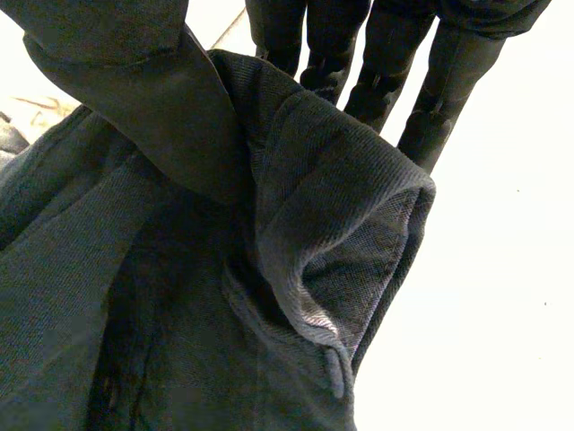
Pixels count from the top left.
Estimate the distance from the camera to the point at <505, 310>.
Answer: That's 62.1 cm.
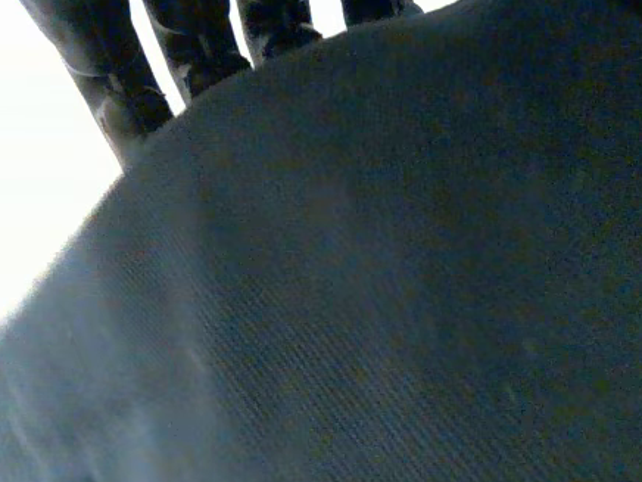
Estimate the distance from the camera to the point at <40, 80>.
Answer: That's 48.0 cm.
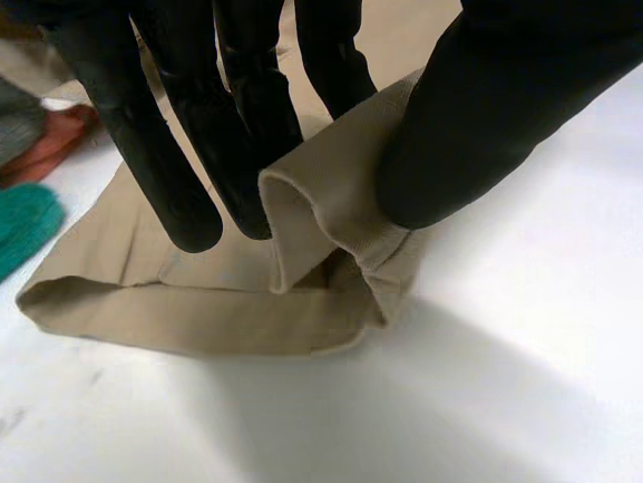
Estimate the distance from the camera to the point at <265, 419>.
Answer: That's 16.1 cm.
